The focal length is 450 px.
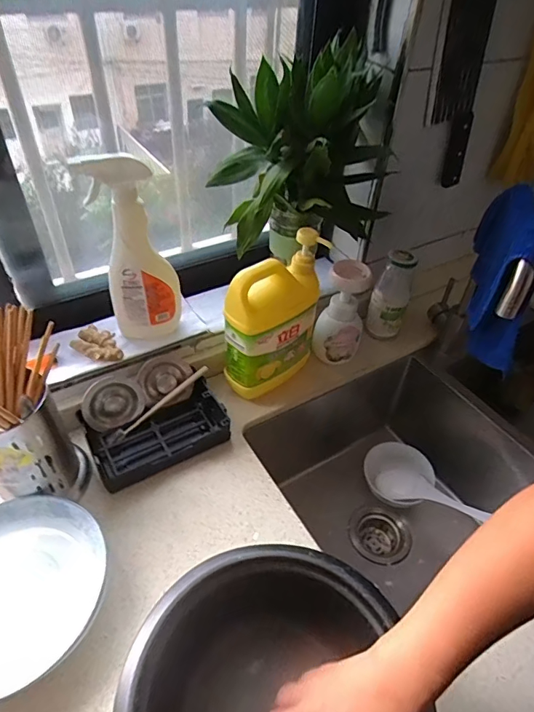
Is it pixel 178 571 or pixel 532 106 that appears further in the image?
pixel 532 106

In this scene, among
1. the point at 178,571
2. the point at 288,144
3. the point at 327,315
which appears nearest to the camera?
the point at 178,571

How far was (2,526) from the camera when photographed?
52.7cm

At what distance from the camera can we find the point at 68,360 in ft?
2.083

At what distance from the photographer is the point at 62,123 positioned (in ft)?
2.164

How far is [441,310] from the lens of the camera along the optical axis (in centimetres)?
84.2

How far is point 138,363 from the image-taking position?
2.130 ft

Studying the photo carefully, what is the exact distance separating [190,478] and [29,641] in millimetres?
246

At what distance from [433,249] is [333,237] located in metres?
0.243

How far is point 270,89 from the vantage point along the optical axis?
21.34 inches

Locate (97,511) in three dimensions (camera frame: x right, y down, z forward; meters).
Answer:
(-0.210, 0.192, 0.557)

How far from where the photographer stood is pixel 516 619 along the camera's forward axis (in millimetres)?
324

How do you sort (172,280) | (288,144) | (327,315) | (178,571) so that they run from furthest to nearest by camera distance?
(327,315) > (172,280) > (288,144) > (178,571)

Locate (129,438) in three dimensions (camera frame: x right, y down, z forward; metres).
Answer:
(-0.194, 0.117, 0.637)

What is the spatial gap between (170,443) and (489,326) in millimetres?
469

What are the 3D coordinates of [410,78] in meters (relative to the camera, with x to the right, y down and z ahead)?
(0.194, -0.375, 0.608)

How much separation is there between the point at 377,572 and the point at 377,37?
0.800m

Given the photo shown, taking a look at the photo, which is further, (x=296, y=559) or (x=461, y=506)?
(x=461, y=506)

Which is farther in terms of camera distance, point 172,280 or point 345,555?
point 345,555

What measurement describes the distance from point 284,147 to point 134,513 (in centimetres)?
51.5

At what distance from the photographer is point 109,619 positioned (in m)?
0.485

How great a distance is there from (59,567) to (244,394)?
330 mm

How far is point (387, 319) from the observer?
0.800m
